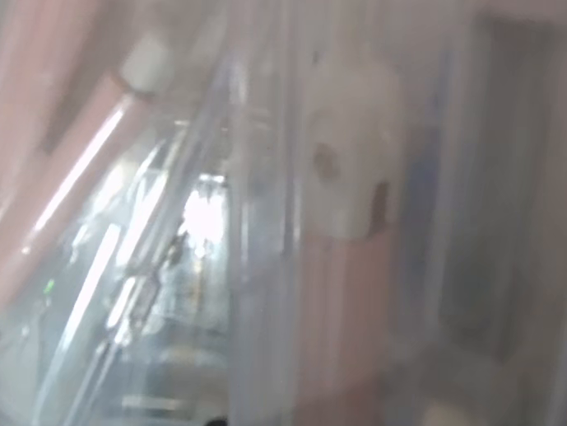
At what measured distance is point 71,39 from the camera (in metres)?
0.101

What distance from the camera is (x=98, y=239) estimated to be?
0.383ft

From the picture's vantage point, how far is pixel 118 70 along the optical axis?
10.3 centimetres

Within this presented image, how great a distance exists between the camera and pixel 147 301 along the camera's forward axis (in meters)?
0.122

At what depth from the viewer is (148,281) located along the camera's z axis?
0.120 metres

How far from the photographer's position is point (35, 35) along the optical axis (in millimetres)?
100

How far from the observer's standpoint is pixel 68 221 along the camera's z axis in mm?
113

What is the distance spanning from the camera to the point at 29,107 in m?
0.105

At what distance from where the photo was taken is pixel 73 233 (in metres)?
0.117
